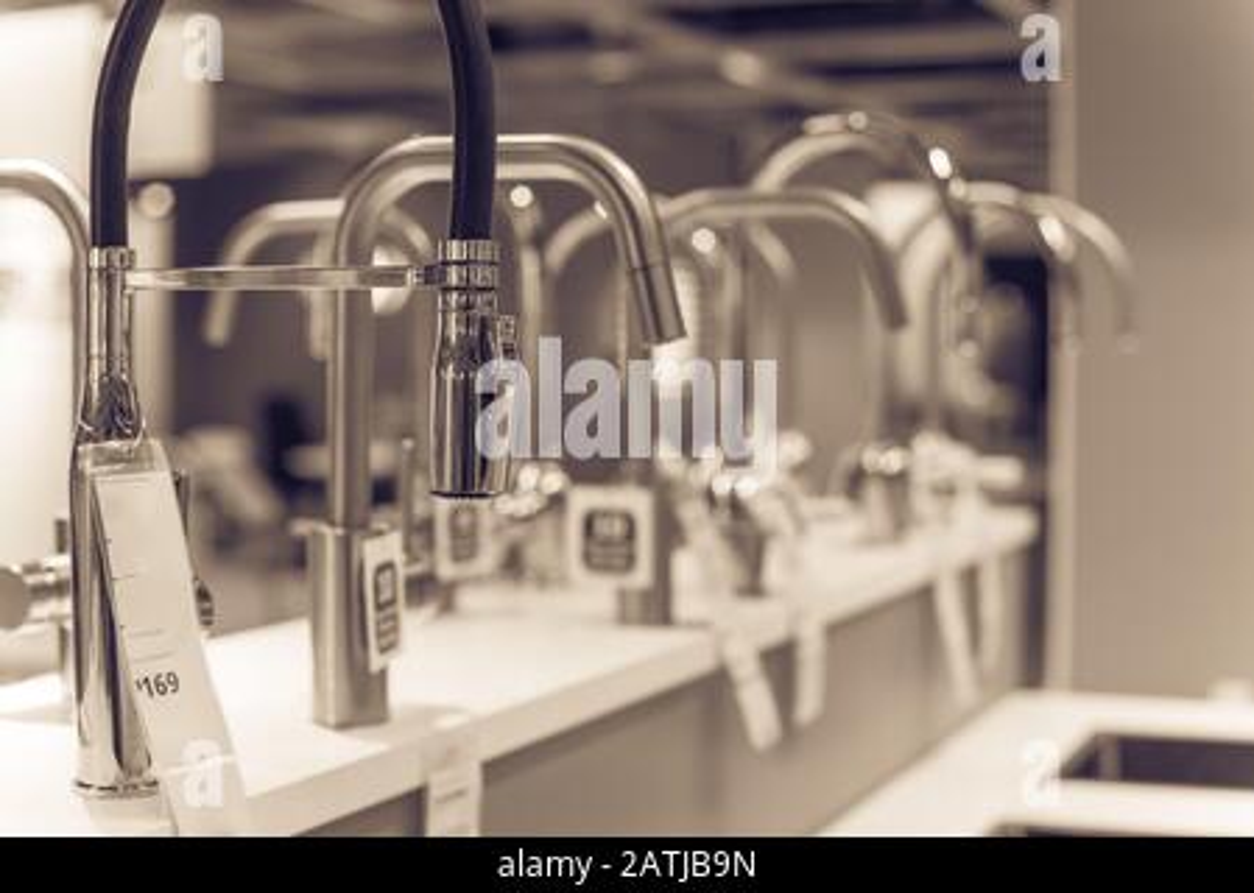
From the viewpoint of this photo, the faucet base located at x=342, y=632 is one hundred eighty-six centimetres away.
Measured point to point, the faucet base located at x=342, y=632 and the small information placard located at x=166, y=646 are thirty centimetres apart.
Going straight from pixel x=557, y=495 to the curved faucet spout located at x=534, y=168 covers sixty centimetres.
In this photo, of the small information placard located at x=166, y=646 and pixel x=32, y=453, the more distant one is pixel x=32, y=453.
Between pixel x=557, y=495 and pixel x=451, y=272, the object deeper in the scene is pixel x=557, y=495.
The distance separating pixel x=115, y=690 and pixel x=32, y=453 is roughly seventy centimetres.
Seen from the camera, the curved faucet spout located at x=534, y=168 lies at a depth of one hundred eighty centimetres.
